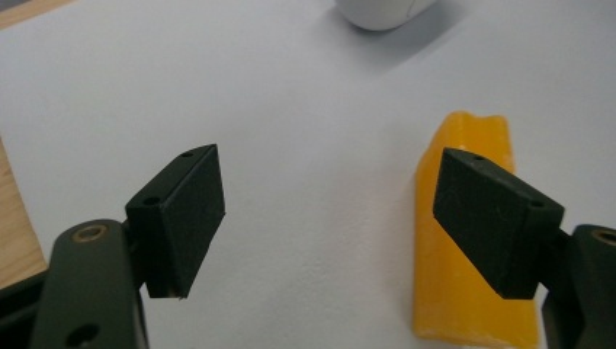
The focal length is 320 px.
What's the distance to the spot at pixel (119, 15) from the camera position? Roughly is fine.
Answer:
296mm from the camera.
How far is it from the spot at pixel (347, 103) over to the orange block at pixel (468, 134)? Roughly is fine.
Answer:
approx 110mm
Work out how far the spot at pixel (562, 271) is from the camera's viewpoint. Roughly is fine.
Answer:
Approximately 68mm.
Depth of the spot at pixel (484, 22) from the viewer? Roughly is fine.
Answer:
289mm, roughly.
